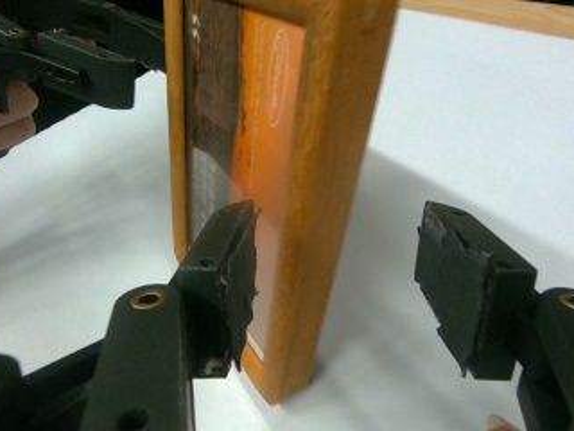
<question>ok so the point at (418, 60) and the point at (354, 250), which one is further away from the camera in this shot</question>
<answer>The point at (418, 60) is further away.</answer>
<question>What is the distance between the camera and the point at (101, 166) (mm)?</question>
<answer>About 380 millimetres from the camera.</answer>
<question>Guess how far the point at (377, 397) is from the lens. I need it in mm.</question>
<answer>Close to 176 millimetres.</answer>
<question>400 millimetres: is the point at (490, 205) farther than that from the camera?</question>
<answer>No.</answer>
